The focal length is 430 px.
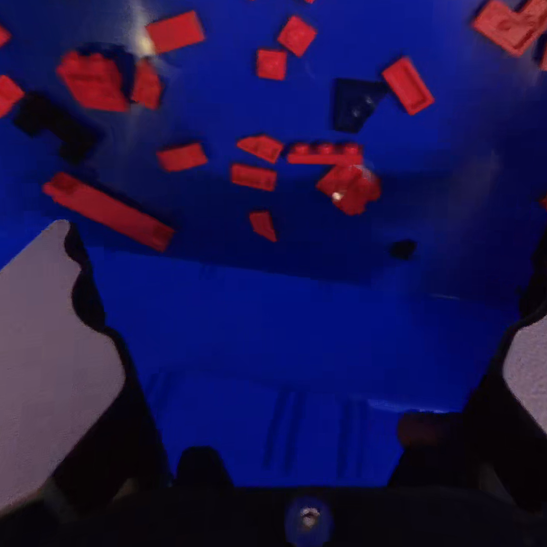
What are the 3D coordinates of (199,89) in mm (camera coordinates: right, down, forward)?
(-23, -59, 133)

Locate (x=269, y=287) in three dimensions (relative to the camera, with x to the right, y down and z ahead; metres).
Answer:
(0.000, 0.005, 0.183)

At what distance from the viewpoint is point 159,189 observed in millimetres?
167

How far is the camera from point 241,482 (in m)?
0.14

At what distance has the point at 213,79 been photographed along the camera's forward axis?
0.13m

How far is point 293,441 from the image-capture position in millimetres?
147

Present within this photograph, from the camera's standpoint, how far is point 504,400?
0.07m

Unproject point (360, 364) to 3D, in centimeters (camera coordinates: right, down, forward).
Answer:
(3.3, 3.3, 16.1)

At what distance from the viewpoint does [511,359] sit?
0.07m

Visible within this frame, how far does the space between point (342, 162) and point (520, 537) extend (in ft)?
0.35

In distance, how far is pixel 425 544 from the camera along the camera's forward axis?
0.164ft

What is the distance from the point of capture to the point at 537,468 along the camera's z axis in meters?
0.06

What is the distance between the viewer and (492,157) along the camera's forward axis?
12.7 cm
